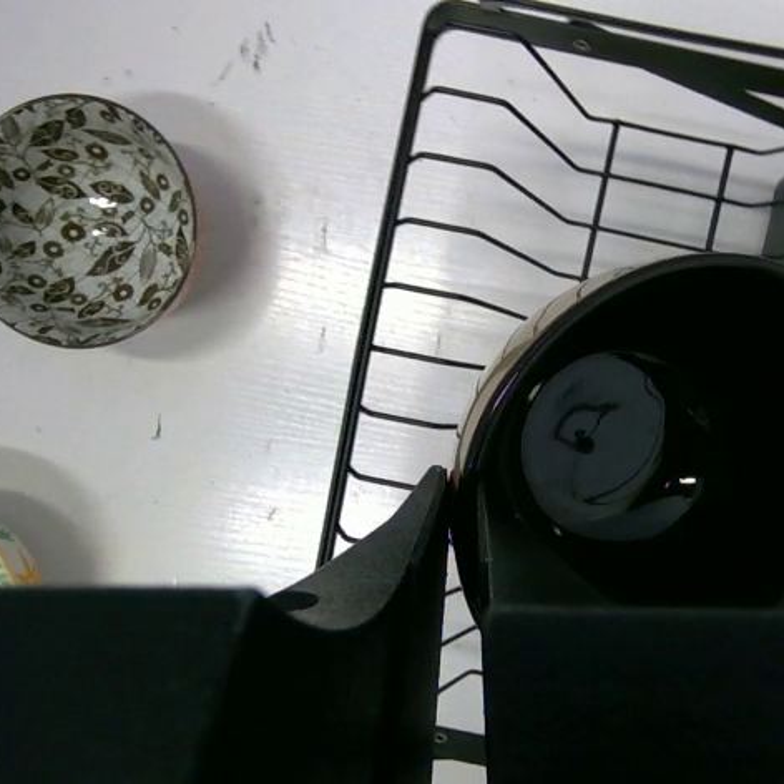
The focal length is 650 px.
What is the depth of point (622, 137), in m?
0.344
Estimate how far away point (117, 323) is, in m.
0.330
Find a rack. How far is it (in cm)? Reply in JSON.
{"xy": [577, 145], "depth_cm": 34.6}
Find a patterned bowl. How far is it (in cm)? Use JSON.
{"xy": [78, 200], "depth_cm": 34.1}
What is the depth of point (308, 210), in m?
0.353
